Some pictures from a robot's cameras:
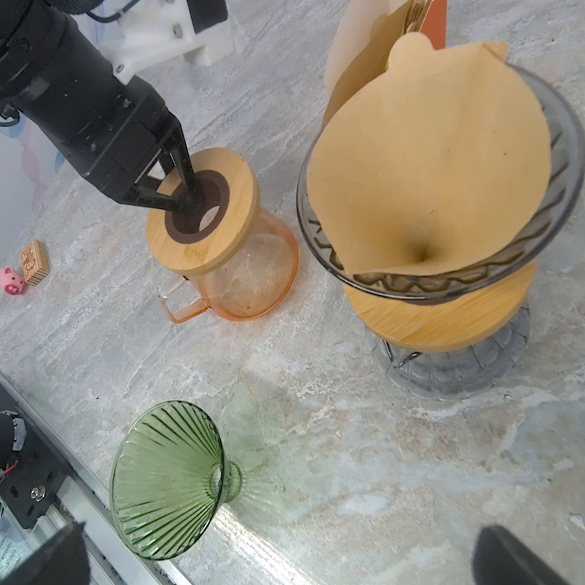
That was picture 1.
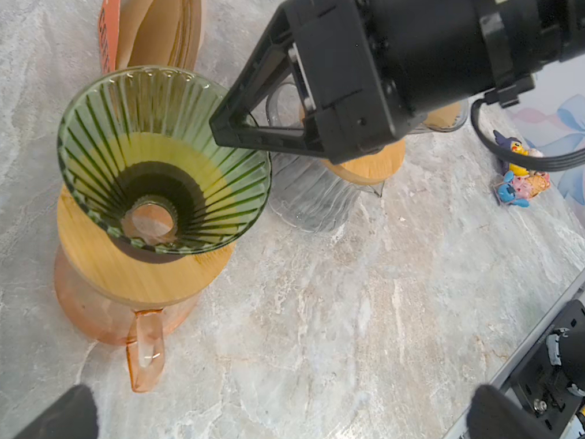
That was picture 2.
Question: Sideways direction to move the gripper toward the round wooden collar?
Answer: left

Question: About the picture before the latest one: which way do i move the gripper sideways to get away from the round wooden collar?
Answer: left

